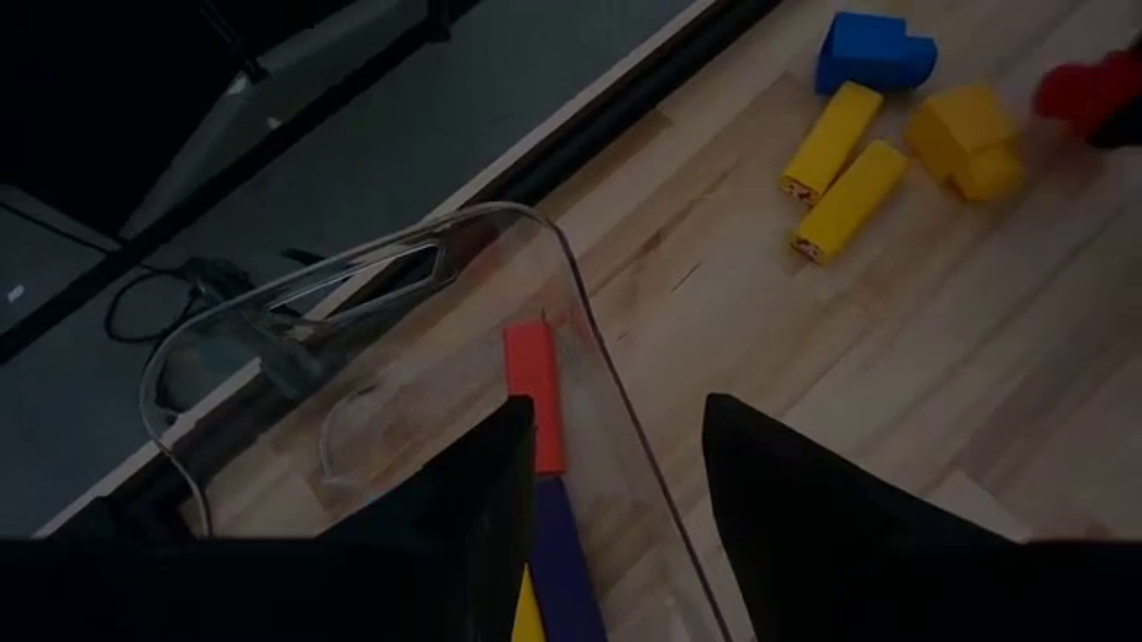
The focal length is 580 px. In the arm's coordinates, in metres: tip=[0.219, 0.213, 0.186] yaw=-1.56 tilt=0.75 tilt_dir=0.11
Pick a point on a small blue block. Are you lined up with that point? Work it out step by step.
Small blue block: pixel (875, 56)
Spot straight below the gripper: (633, 513)
Gap right in the picture ≈ 0.142 m
Gap up in the picture ≈ 0.233 m
Picture right, in the arm's axes = (cos(yaw), sin(yaw)) = (cos(-1.56), sin(-1.56)) = (0.011, -1.000)
Picture up, in the arm's axes = (-sin(yaw), cos(yaw)) = (1.000, 0.011)
Move = gap right * picture right + gap up * picture up = 0.142 * (0.011, -1.000) + 0.233 * (1.000, 0.011) = (0.235, -0.139) m
Goal = tip + move = (0.219, 0.213) + (0.235, -0.139) = (0.454, 0.074) m
Distance to move = sqrt(0.235^2 + (-0.139)^2) = 0.273 m
Lined up (within 0.02 m)? 0.273 >= 0.02, so no
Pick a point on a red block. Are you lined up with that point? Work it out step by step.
Red block: pixel (529, 346)
Spot straight below the gripper: (633, 513)
Gap right in the picture ≈ -0.050 m
Gap up in the picture ≈ 0.081 m
Picture right, in the arm's axes = (cos(yaw), sin(yaw)) = (cos(-1.56), sin(-1.56)) = (0.011, -1.000)
Picture up, in the arm's axes = (-sin(yaw), cos(yaw)) = (1.000, 0.011)
Move = gap right * picture right + gap up * picture up = -0.050 * (0.011, -1.000) + 0.081 * (1.000, 0.011) = (0.080, 0.051) m
Goal = tip + move = (0.219, 0.213) + (0.080, 0.051) = (0.299, 0.264) m
Distance to move = sqrt(0.080^2 + 0.051^2) = 0.095 m
Lined up (within 0.02 m)? 0.095 >= 0.02, so no
